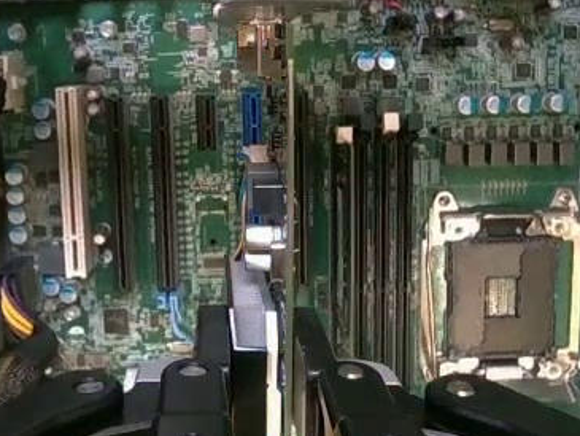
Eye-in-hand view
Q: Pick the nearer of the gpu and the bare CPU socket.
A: The gpu
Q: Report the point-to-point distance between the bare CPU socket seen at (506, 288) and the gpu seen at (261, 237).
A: 19.9 centimetres
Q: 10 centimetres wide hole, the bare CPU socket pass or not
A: Yes
